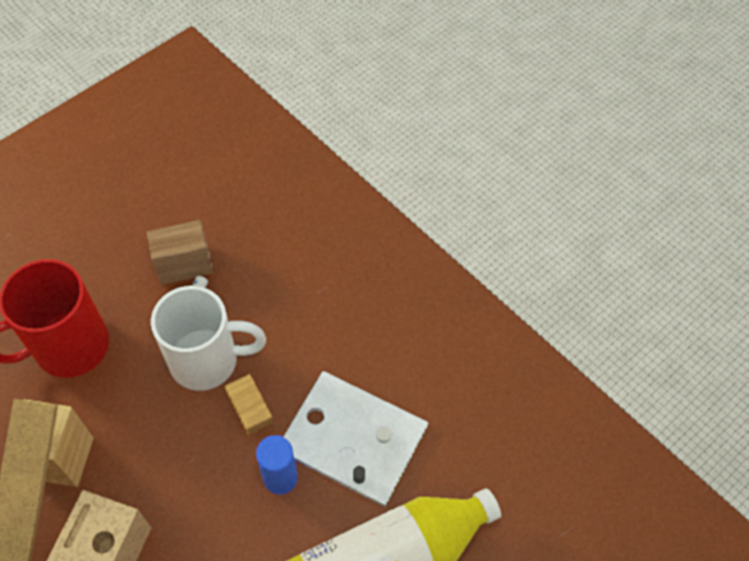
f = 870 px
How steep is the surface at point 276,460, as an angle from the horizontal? ~1 deg
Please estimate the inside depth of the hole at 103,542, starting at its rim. ~2.6 centimetres
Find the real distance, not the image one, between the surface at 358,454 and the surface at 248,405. ~12.5 centimetres
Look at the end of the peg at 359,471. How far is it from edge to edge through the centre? ~1.3 centimetres
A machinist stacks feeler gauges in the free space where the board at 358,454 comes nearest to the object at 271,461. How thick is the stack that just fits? ~0.6 centimetres
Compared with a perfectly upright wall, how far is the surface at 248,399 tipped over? ~90 deg
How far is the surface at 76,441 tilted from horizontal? ~90 deg
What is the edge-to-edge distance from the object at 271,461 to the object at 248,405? ~4.0 centimetres
